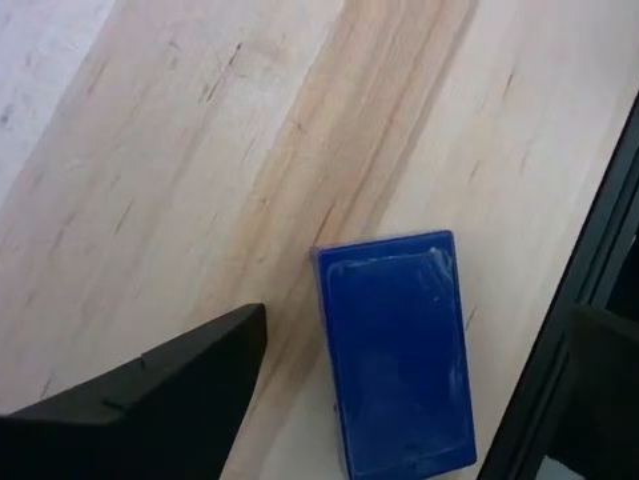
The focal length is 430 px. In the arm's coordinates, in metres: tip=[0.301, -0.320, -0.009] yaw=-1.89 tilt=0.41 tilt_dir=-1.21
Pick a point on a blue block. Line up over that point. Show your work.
Blue block: at (393, 350)
Going straight down, the gripper lands at: (420, 319)
Gap right in the image ≈ -0.012 m
Gap up in the image ≈ -0.002 m
Image right, in the arm's axes = (cos(yaw), sin(yaw)) = (cos(-1.89), sin(-1.89)) = (-0.314, -0.949)
Image up, in the arm's axes = (-sin(yaw), cos(yaw)) = (0.949, -0.314)
Move = gap right × image right + gap up × image up = -0.012 × (-0.314, -0.949) + (-0.002) × (0.949, -0.314) = (0.002, 0.012) m
Goal = tip + move = (0.301, -0.320) + (0.002, 0.012) = (0.303, -0.308) m
Length of the move = √(0.002² + 0.012²) = 0.012 m
Lined up already (within 0.02 m)? 0.012 < 0.02, so yes
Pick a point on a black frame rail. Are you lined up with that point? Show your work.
Black frame rail: at (603, 254)
Going straight down, the gripper lands at: (420, 319)
Gap right in the image ≈ 0.064 m
Gap up in the image ≈ 0.014 m
Image right, in the arm's axes = (cos(yaw), sin(yaw)) = (cos(-1.89), sin(-1.89)) = (-0.314, -0.949)
Image up, in the arm's axes = (-sin(yaw), cos(yaw)) = (0.949, -0.314)
Move = gap right × image right + gap up × image up = 0.064 × (-0.314, -0.949) + 0.014 × (0.949, -0.314) = (-0.007, -0.065) m
Goal = tip + move = (0.301, -0.320) + (-0.007, -0.065) = (0.294, -0.385) m
Length of the move = √((-0.007)² + (-0.065)²) = 0.065 m
Lined up (within 0.02 m)? 0.065 ≥ 0.02, so no
